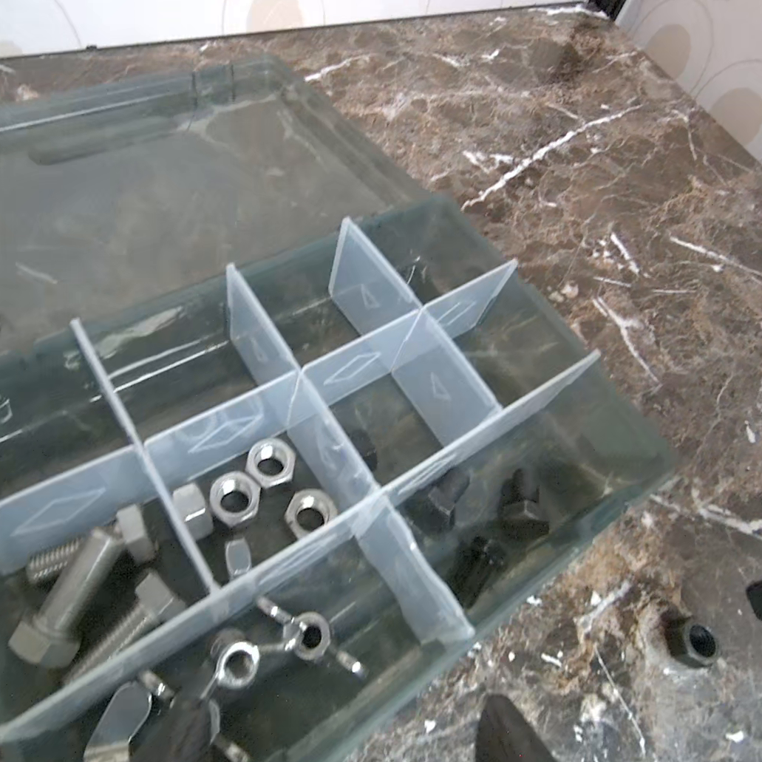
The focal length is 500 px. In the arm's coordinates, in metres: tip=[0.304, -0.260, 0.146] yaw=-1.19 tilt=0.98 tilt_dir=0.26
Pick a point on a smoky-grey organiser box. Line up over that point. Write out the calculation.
Smoky-grey organiser box: at (628, 453)
Spot straight below the gripper: (284, 728)
Offset right in the picture ≈ 0.177 m
Offset up in the picture ≈ 0.121 m
Picture right, in the arm's axes = (cos(yaw), sin(yaw)) = (cos(-1.19), sin(-1.19)) = (0.372, -0.928)
Picture up, in the arm's axes = (-sin(yaw), cos(yaw)) = (0.928, 0.372)
Move = offset right · picture right + offset up · picture up = 0.177 · (0.372, -0.928) + 0.121 · (0.928, 0.372) = (0.178, -0.119) m
Target = tip + move = (0.304, -0.260) + (0.178, -0.119) = (0.482, -0.379) m
Length of the move = √(0.178² + (-0.119)²) = 0.214 m
Lined up already (within 0.02 m)? 0.214 ≥ 0.02, so no
